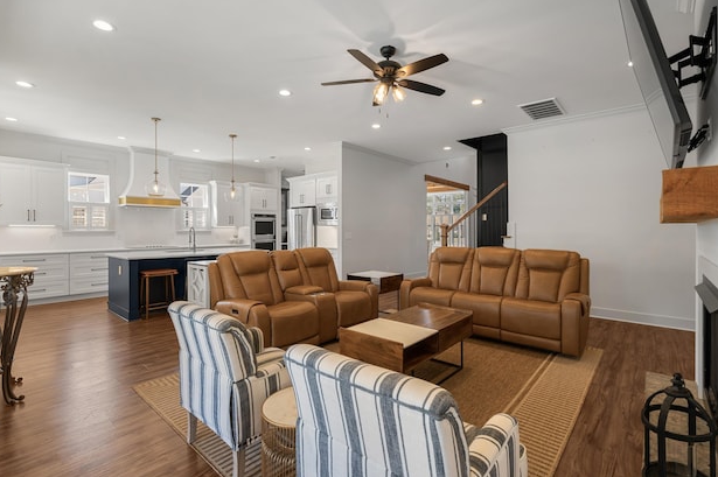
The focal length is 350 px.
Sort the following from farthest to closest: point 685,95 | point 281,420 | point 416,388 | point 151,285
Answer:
point 151,285, point 685,95, point 281,420, point 416,388

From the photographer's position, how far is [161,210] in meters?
7.49

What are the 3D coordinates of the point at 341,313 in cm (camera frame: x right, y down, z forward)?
(-20, 83, 389)

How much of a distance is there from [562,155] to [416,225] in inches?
141

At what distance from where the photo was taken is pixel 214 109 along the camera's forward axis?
15.2 feet

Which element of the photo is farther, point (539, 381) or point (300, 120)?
point (300, 120)

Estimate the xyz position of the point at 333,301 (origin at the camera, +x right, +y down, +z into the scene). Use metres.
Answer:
(-0.28, 0.70, 3.86)

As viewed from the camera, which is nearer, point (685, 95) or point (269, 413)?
point (269, 413)

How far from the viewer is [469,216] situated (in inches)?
259

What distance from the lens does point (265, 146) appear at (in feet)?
22.3

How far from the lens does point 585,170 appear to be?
4.94 m

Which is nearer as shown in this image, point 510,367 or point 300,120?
point 510,367

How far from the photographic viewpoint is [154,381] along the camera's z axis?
2.92m

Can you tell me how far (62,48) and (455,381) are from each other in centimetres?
448

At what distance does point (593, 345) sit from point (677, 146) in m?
3.09

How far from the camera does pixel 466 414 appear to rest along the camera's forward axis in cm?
239

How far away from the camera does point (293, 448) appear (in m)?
1.54

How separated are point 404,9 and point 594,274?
14.5ft

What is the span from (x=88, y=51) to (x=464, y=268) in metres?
4.54

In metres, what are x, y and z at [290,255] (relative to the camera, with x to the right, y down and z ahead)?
(-0.83, 0.21, 4.22)

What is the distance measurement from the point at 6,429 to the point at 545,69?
5231 millimetres

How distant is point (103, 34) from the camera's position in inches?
112

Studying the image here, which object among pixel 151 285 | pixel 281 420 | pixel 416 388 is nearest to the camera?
pixel 416 388
